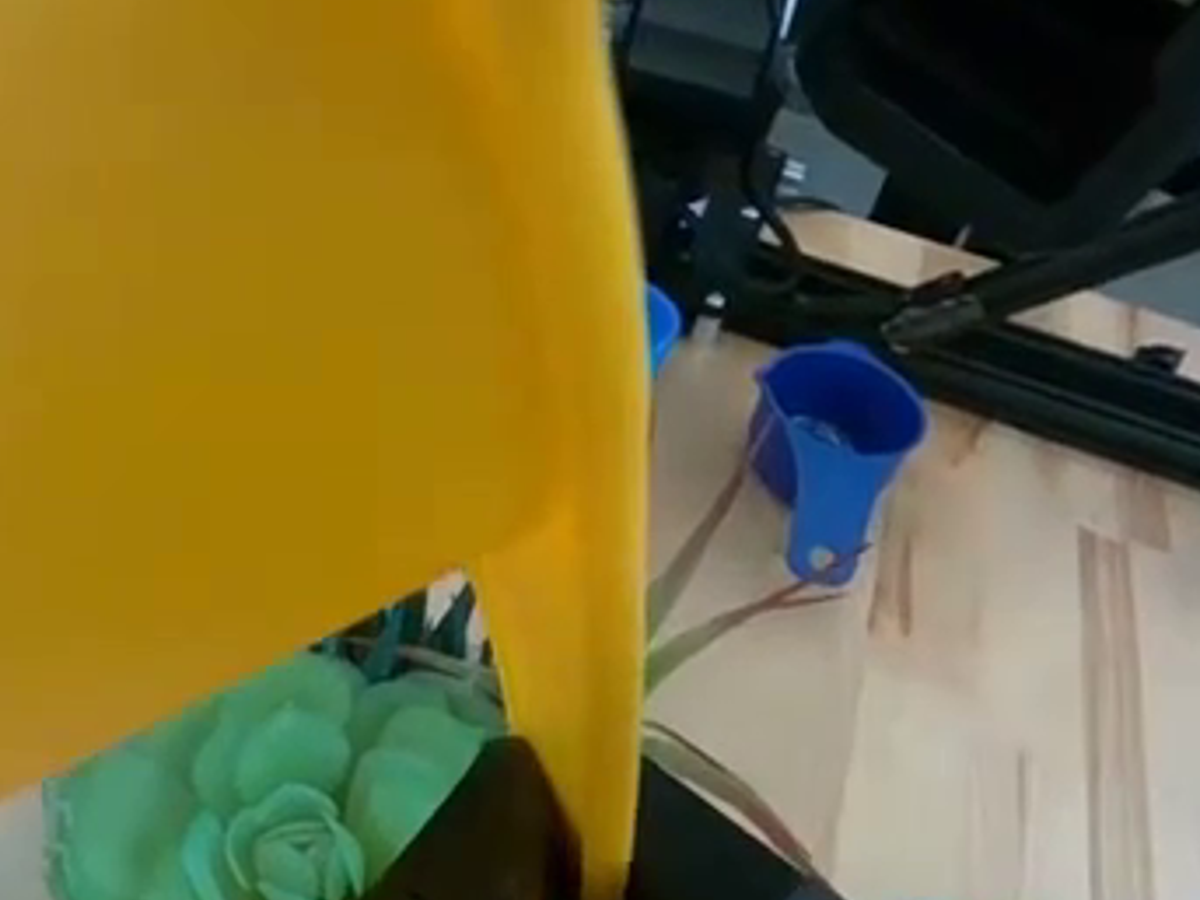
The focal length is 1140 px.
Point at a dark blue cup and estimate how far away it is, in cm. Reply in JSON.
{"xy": [841, 421], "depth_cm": 54.8}
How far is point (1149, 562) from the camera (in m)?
0.554
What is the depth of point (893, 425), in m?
0.530
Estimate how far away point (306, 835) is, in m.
0.217
